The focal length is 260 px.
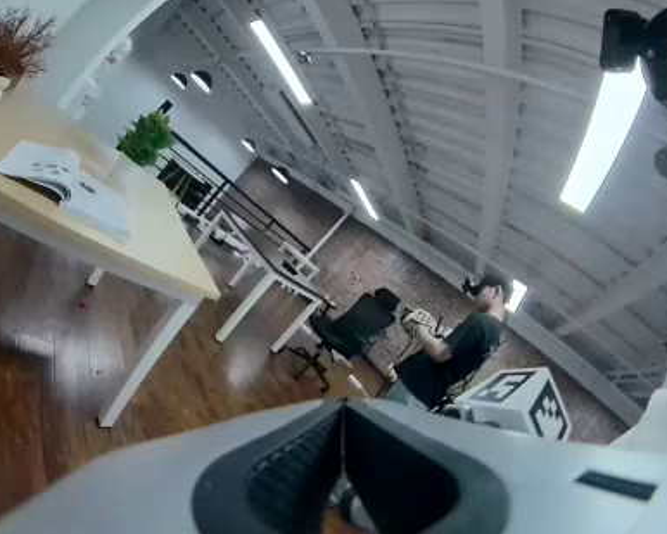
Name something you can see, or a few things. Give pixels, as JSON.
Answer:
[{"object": "seated person", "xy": [460, 349]}]

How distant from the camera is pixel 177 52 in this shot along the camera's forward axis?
12.813ft

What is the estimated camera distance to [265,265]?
1.892 metres

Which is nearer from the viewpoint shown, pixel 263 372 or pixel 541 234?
pixel 263 372

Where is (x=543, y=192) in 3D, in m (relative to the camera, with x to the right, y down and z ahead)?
(2.099, -0.760, 2.137)

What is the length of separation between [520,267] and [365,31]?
3723 mm

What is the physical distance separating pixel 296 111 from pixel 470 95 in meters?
3.044

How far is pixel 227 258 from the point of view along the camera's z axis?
4.090 meters

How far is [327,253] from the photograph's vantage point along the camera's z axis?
4.816 meters

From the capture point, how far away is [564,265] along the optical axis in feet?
8.609

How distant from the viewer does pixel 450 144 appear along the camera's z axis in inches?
105.14

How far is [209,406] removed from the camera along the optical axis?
4.268 feet

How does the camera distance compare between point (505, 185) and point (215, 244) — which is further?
point (215, 244)

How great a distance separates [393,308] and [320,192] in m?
3.242

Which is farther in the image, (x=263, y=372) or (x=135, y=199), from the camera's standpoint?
(x=263, y=372)

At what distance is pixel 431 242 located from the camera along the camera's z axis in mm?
4626

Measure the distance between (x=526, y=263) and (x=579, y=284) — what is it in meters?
0.814

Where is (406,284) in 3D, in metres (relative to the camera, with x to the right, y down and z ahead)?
(1.269, 0.299, 4.408)
